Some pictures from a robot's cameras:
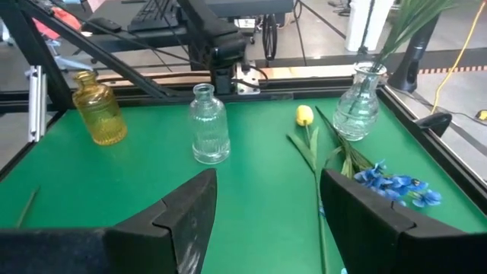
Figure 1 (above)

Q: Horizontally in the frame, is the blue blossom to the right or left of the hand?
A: Right
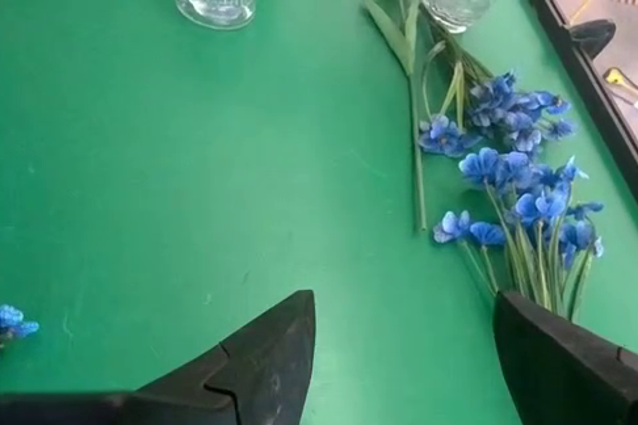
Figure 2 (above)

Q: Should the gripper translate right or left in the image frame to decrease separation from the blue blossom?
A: Right
